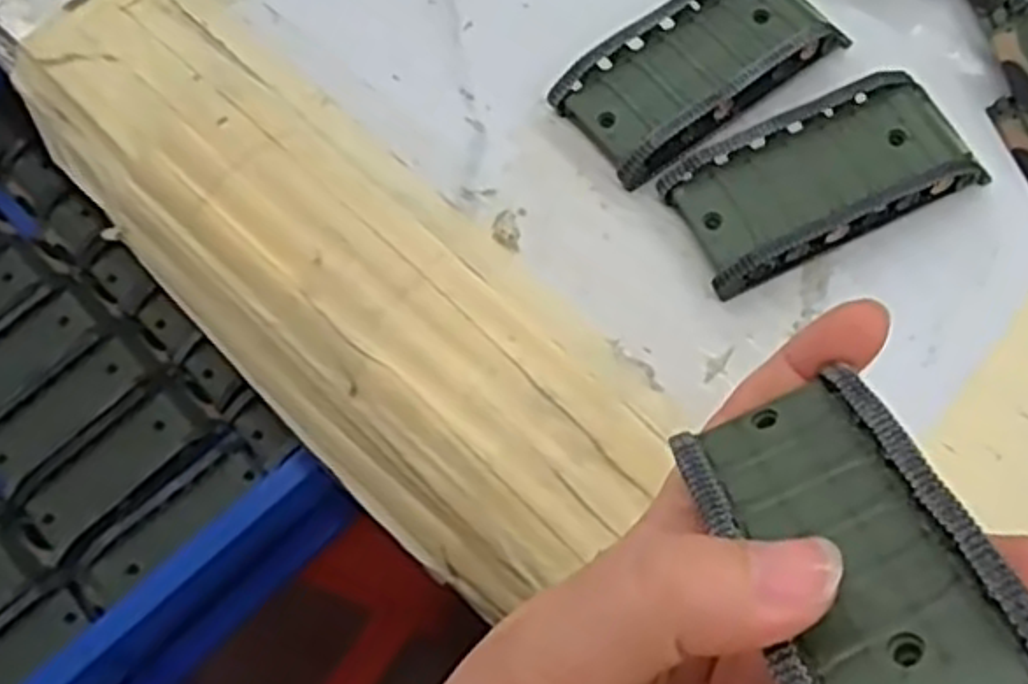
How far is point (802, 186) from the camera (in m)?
0.307
